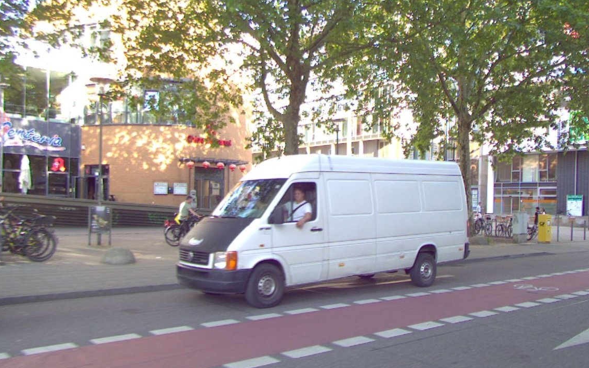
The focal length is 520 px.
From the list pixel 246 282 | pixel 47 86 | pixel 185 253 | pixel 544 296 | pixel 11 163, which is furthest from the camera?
pixel 47 86

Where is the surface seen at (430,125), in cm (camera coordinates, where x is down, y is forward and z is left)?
(-303, 2811, -745)

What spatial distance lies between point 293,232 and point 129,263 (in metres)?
5.22

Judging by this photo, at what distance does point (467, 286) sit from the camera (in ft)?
33.3

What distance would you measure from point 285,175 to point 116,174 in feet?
104

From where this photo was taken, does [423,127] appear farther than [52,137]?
No

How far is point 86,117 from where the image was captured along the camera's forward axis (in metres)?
39.4

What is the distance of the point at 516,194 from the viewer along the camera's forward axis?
181ft

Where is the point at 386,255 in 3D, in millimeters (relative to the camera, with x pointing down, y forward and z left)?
(1311, 9713, -1755)

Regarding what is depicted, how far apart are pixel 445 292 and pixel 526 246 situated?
39.3 ft

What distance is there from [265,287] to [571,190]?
46117mm

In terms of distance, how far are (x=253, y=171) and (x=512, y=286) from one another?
566 centimetres

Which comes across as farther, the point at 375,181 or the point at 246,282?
the point at 375,181

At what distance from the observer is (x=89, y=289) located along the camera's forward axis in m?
8.85

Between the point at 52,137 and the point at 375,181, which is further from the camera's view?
the point at 52,137

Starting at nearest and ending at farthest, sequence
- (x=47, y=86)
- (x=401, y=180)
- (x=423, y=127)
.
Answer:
1. (x=401, y=180)
2. (x=423, y=127)
3. (x=47, y=86)

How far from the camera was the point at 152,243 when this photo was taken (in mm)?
17519

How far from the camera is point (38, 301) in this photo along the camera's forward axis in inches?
321

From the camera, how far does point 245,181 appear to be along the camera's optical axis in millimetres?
9230

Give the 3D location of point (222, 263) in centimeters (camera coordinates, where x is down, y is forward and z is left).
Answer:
(117, 781, 109)

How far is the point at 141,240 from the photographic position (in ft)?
60.1

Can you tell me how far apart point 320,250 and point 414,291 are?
212 cm

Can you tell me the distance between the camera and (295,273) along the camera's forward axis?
833cm
